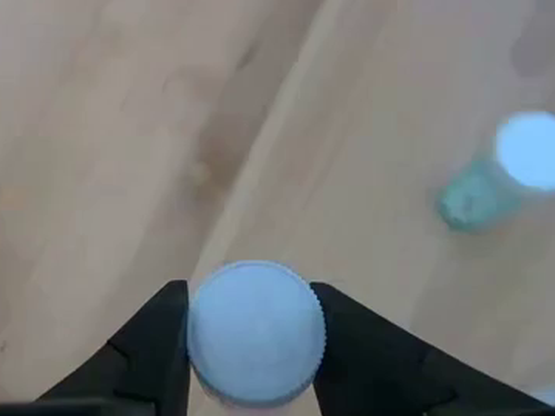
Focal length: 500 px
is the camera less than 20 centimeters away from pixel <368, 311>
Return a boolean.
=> True
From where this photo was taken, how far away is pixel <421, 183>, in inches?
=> 9.4 inches.
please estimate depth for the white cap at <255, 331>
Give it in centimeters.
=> 9.3 centimeters.
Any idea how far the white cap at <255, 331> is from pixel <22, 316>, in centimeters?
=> 21.1 centimeters.
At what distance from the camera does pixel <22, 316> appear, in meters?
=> 0.253 meters.
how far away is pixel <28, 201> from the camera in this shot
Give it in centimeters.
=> 27.1 centimeters.
